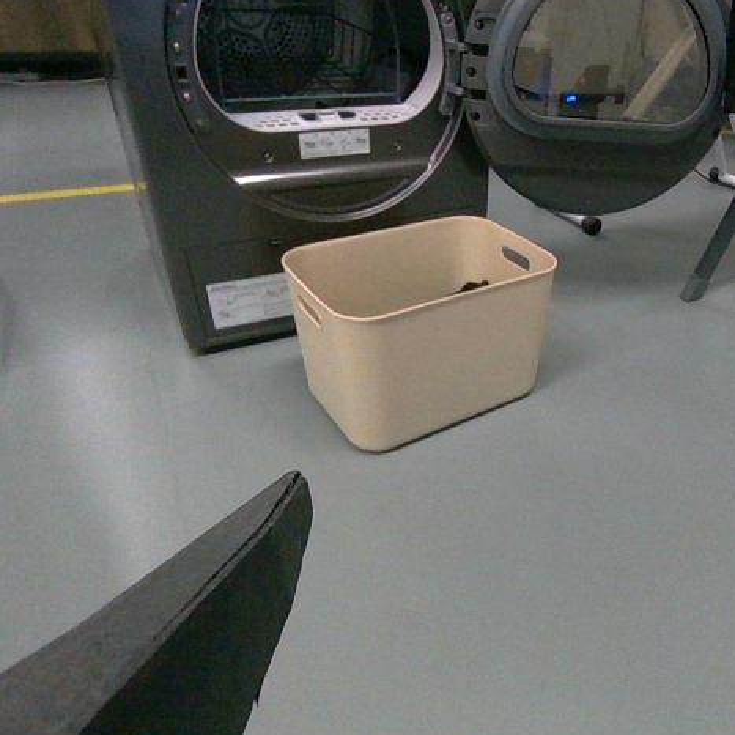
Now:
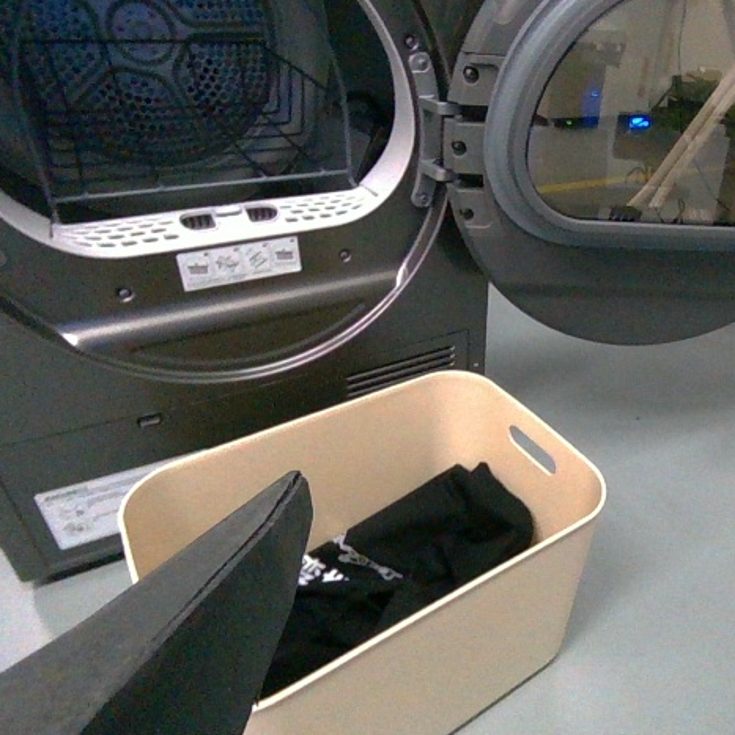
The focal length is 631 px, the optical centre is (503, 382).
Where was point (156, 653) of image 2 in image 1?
on the gripper
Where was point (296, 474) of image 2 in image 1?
on the gripper
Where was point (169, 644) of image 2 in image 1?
on the gripper
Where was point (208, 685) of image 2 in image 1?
on the gripper
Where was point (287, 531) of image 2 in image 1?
on the gripper
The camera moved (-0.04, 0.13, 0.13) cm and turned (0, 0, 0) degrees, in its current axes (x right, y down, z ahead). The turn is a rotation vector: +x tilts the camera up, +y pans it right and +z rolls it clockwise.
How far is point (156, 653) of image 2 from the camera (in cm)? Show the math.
Match in image 1: it moves with the camera, so can't triangulate
Estimated depth ≈ 6.3 cm
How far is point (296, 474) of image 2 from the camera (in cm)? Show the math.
Match in image 1: it moves with the camera, so can't triangulate
Estimated depth ≈ 10.0 cm
